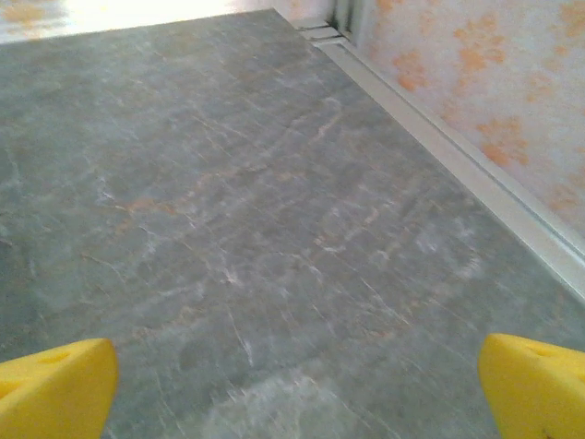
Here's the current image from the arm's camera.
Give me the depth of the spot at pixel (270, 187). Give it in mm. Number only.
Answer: 239
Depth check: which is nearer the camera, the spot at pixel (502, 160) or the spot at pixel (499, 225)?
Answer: spot at pixel (499, 225)
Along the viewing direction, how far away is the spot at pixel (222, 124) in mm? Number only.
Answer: 281
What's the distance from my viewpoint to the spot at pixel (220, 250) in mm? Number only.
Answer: 205
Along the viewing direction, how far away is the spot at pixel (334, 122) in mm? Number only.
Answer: 290
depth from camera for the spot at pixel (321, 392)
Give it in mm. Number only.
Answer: 160
